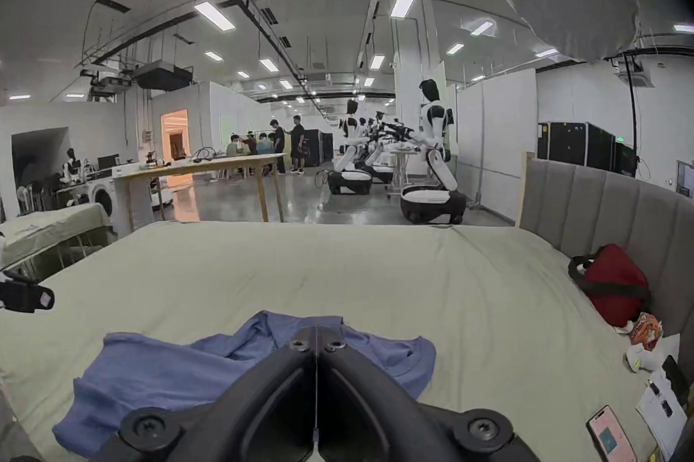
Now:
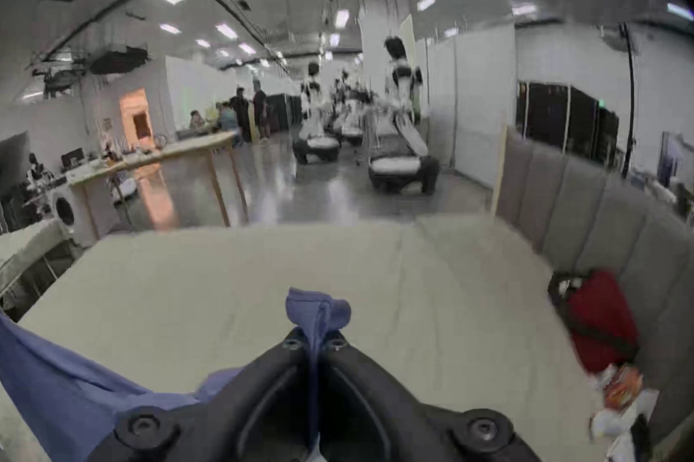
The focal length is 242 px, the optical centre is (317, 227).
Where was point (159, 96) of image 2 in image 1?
[200, 118]
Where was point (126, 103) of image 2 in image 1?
[167, 120]
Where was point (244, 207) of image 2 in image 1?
hidden
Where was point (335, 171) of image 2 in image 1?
[366, 204]
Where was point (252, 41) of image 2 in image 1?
[290, 78]
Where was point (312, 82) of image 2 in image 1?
[350, 118]
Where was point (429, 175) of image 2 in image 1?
[457, 209]
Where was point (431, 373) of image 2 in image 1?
[484, 319]
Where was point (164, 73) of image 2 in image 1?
[206, 97]
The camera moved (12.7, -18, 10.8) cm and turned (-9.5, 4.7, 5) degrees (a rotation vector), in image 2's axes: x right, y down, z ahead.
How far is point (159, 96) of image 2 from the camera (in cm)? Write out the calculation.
In image 1: (200, 118)
Lens distortion: too large to triangulate
Depth by eye ≈ 511.5 cm
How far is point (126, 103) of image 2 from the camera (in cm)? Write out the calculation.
In image 1: (167, 120)
Lens distortion: too large to triangulate
Depth by eye ≈ 510.4 cm
